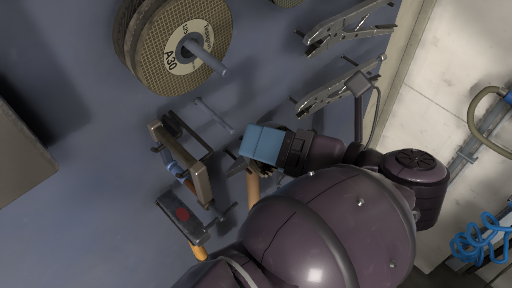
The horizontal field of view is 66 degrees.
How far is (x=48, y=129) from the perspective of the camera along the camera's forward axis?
0.40 metres

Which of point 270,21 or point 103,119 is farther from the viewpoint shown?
point 270,21

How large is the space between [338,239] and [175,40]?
0.746ft

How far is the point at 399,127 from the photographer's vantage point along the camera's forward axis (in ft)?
4.42

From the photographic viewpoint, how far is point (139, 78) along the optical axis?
37.7 cm

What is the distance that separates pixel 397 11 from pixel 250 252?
73.8 cm

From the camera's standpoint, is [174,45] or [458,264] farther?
[458,264]

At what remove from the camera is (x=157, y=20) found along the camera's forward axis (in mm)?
337

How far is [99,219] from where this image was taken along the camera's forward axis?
555mm

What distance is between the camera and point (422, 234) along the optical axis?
1637mm

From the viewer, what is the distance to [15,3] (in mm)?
306

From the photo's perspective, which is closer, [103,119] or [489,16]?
[103,119]

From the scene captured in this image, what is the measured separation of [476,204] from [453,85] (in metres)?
0.45

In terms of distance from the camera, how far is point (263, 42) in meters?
0.57

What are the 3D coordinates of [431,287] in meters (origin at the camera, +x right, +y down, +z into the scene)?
(0.794, 0.649, 1.788)

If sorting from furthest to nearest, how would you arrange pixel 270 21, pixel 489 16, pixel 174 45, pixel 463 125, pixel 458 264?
pixel 458 264 > pixel 463 125 > pixel 489 16 > pixel 270 21 > pixel 174 45

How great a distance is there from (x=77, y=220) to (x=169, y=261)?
0.33 meters

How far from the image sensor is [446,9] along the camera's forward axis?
0.96 m

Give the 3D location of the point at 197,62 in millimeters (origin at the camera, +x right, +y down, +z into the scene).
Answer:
(-60, -84, 406)

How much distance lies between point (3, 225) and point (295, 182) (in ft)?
1.09

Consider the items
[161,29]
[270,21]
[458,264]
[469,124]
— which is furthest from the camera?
[458,264]

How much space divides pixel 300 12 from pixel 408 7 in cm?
47.6

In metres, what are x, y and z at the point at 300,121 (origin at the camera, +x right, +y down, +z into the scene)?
(0.096, -0.048, 0.851)
